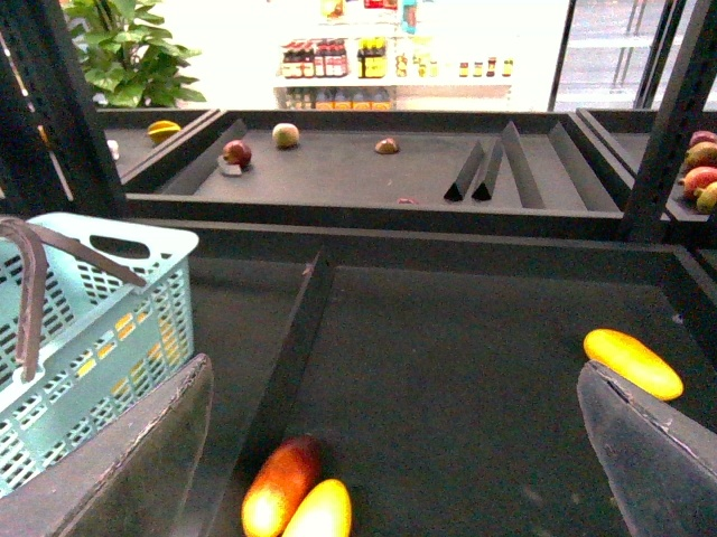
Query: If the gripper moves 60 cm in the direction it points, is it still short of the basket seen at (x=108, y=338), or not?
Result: Nope.
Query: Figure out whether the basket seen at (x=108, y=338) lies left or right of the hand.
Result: left
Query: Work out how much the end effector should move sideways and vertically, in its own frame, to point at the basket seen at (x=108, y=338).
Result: 26.7 cm to the left, 21.7 cm down.
